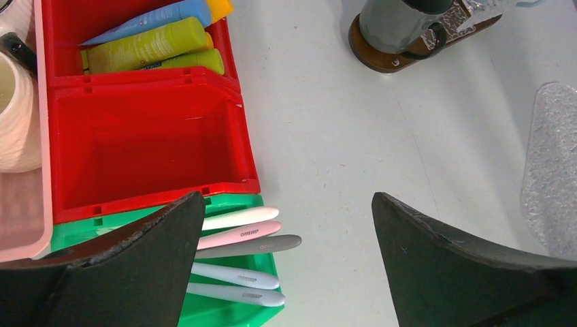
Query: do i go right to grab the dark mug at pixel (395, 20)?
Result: Yes
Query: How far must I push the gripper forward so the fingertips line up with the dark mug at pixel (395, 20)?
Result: 26.4 cm
